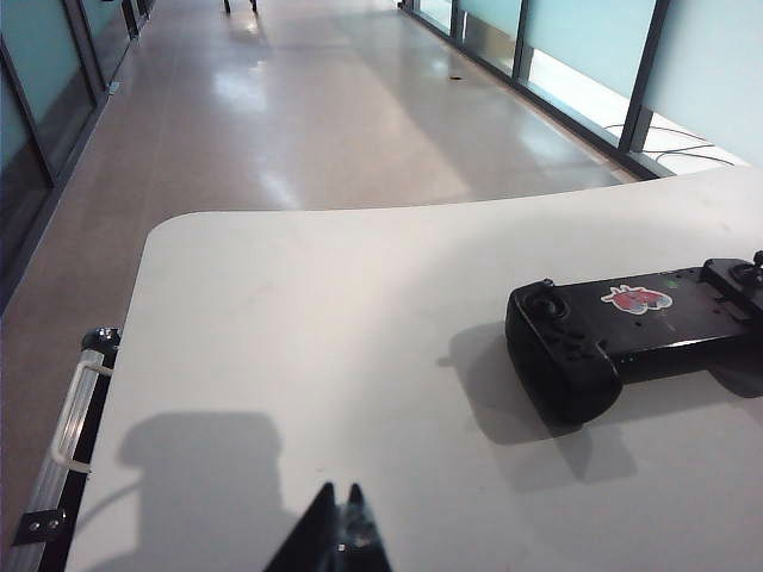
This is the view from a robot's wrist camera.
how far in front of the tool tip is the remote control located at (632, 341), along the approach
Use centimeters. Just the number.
24.2
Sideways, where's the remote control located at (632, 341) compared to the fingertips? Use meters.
0.170 right
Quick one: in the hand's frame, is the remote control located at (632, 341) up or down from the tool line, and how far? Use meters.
0.132 down
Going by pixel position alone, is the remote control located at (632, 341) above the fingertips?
yes
